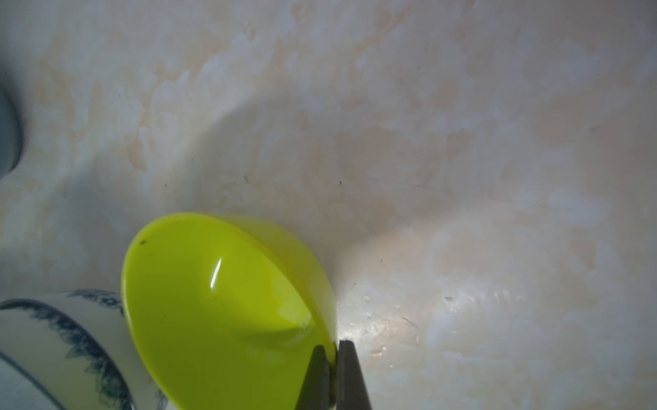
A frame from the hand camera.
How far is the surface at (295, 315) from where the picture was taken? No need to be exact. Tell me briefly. Roughly 140 mm from the viewpoint.
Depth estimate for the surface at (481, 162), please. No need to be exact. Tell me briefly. About 116 mm.
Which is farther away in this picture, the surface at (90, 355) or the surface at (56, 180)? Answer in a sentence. It would be the surface at (56, 180).
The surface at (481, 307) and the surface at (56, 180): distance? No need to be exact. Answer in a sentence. They're about 310 mm apart.
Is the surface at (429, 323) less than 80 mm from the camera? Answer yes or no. No
